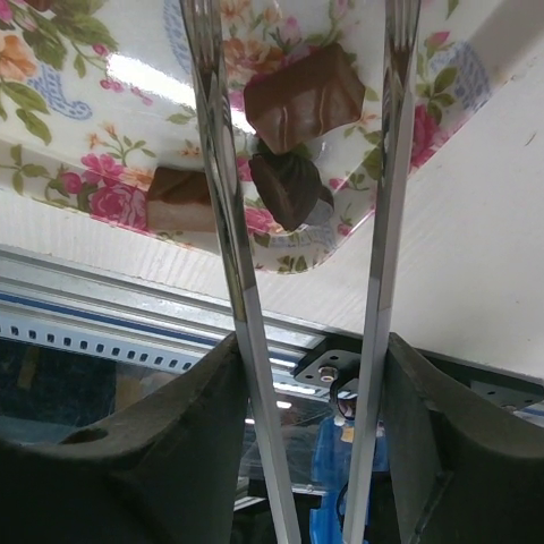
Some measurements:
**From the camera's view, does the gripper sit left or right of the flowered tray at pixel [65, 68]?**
Right.

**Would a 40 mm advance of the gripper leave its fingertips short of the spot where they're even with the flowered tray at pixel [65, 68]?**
Yes.

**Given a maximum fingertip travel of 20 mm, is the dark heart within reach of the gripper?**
No.

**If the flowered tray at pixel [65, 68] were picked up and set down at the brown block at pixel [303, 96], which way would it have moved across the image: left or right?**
Right.

